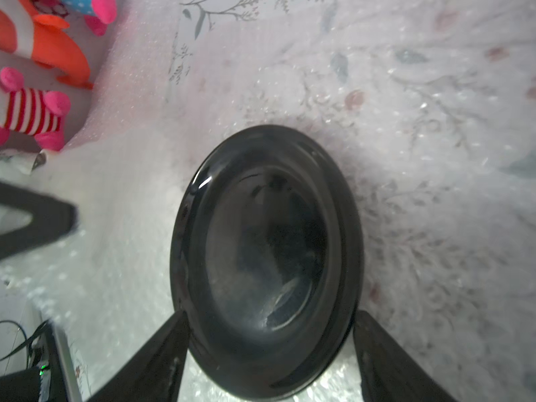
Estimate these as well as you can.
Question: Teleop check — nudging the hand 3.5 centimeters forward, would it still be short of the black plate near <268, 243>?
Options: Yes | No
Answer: Yes

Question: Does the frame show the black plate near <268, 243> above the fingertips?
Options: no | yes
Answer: yes

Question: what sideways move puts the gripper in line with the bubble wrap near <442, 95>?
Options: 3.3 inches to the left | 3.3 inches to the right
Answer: 3.3 inches to the right

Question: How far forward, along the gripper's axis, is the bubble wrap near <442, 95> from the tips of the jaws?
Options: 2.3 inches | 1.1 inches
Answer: 2.3 inches

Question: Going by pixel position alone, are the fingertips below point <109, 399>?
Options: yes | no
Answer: no

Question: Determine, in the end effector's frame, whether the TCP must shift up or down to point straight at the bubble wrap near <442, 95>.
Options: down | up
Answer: up

